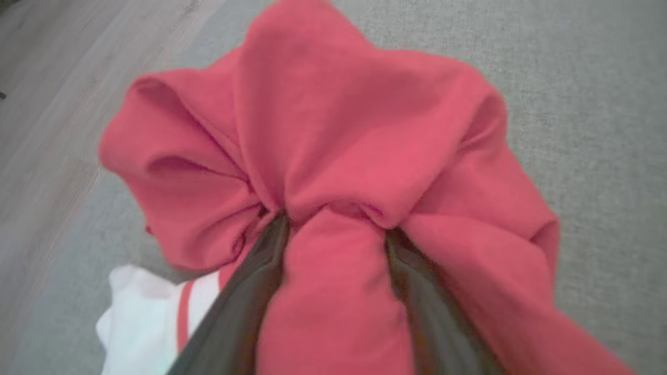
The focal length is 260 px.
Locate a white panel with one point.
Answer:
[140, 317]

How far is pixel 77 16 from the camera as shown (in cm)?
85.2

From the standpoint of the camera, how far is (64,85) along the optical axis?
749 mm

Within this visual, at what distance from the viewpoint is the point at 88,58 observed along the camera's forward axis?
0.771m

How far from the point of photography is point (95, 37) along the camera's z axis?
0.799 meters
